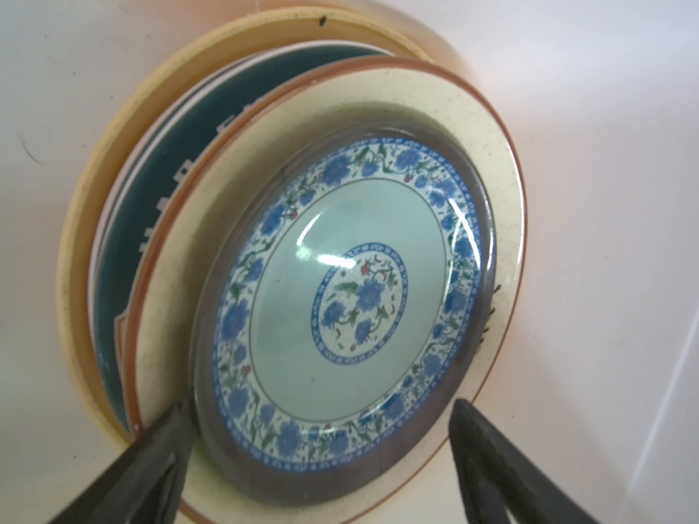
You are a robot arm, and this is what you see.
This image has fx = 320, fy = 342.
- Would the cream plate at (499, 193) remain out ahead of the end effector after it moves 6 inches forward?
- nope
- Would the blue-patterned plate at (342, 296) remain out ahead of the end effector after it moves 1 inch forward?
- yep
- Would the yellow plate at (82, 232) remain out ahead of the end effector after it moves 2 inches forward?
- nope
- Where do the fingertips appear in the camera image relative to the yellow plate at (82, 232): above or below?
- below
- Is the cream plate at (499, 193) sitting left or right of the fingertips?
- right
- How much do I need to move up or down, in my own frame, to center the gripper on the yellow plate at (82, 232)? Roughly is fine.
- up: 2 inches
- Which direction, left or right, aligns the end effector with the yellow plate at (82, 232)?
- left
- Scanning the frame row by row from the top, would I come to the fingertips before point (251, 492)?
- yep
